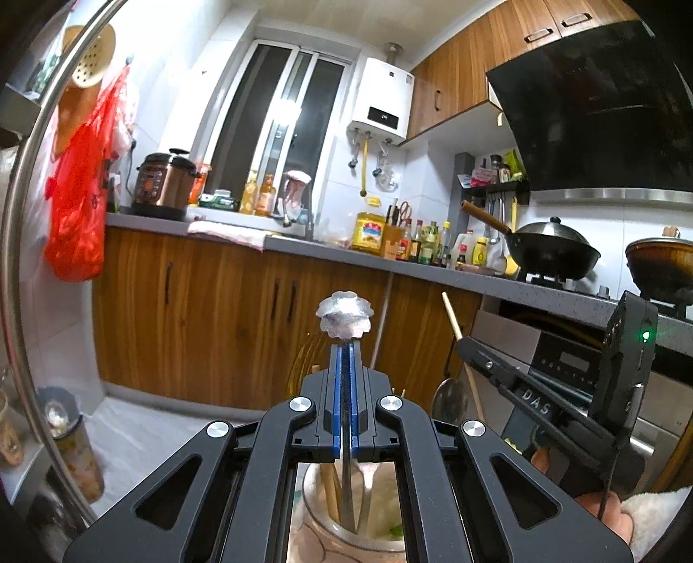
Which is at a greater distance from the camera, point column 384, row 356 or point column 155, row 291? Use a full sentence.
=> Between point column 384, row 356 and point column 155, row 291, the greater distance from the camera belongs to point column 384, row 356.
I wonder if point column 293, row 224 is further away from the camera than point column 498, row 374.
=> Yep.
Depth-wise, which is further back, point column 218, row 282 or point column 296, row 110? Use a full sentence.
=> Depth comparison of point column 218, row 282 and point column 296, row 110: the farther is point column 296, row 110.
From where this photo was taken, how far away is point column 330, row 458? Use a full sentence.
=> Looking through the camera, point column 330, row 458 is about 67mm away.
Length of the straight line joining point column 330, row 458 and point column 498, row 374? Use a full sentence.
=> The actual distance between point column 330, row 458 and point column 498, row 374 is close to 131mm.
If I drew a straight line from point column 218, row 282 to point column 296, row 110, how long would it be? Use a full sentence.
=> As the crow flies, point column 218, row 282 to point column 296, row 110 is 1302mm.
